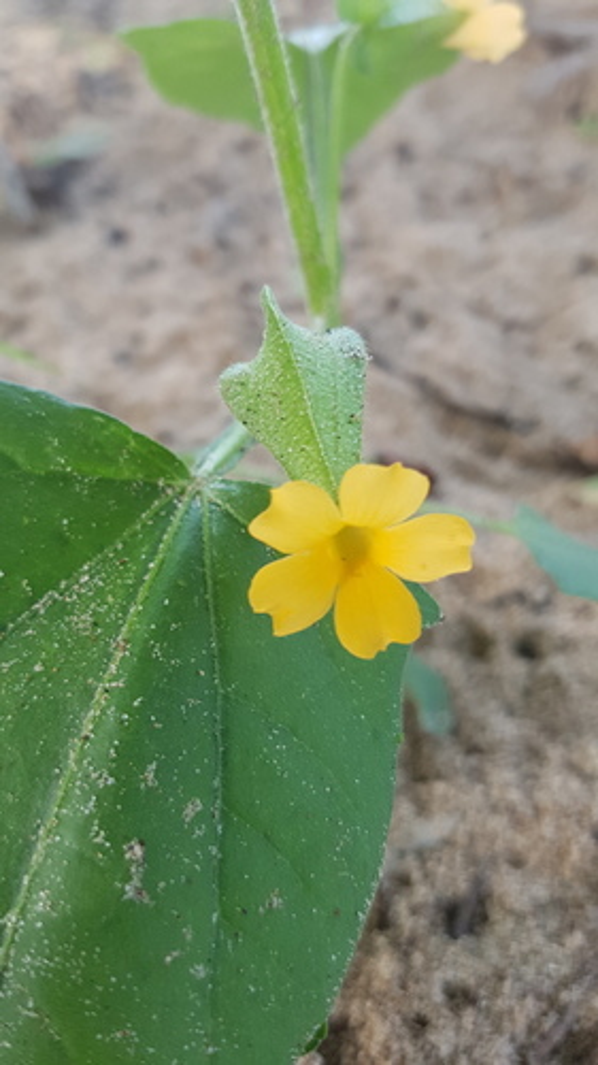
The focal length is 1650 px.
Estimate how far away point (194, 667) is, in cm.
17.3
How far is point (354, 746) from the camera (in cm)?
17.2
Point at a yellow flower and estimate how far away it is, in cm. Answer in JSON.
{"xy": [356, 556], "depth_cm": 16.2}
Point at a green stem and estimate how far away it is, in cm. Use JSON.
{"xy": [335, 158], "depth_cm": 25.1}
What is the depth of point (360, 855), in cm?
16.8
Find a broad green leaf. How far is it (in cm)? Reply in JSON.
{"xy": [311, 56], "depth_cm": 26.1}
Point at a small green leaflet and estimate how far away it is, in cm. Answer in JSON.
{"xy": [303, 397], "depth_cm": 17.2}
